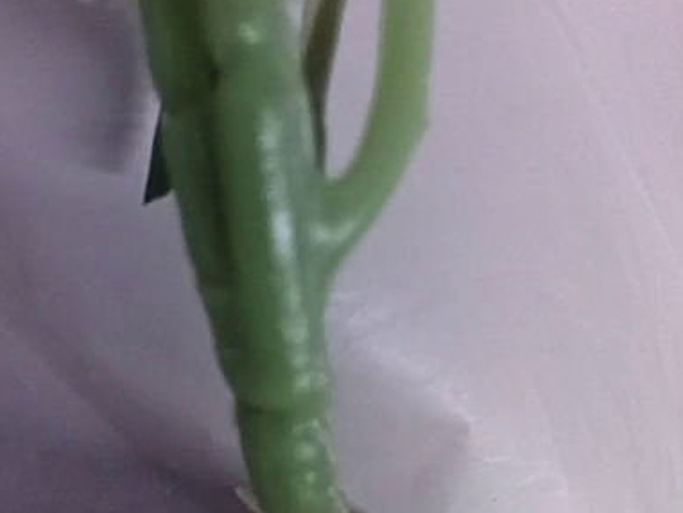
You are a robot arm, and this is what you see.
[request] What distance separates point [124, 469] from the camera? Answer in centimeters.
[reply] Roughly 8.1 cm from the viewpoint.
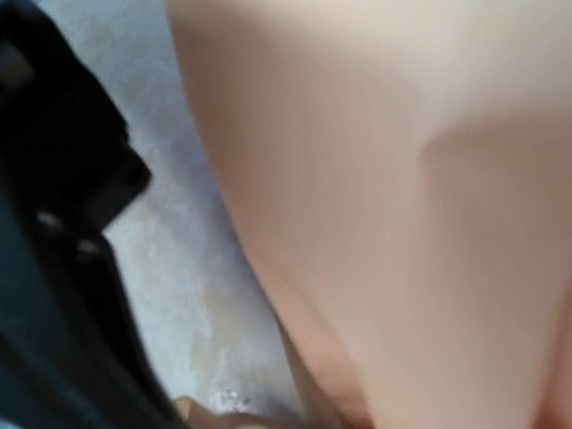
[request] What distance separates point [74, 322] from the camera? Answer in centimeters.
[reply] Roughly 8.9 cm from the viewpoint.
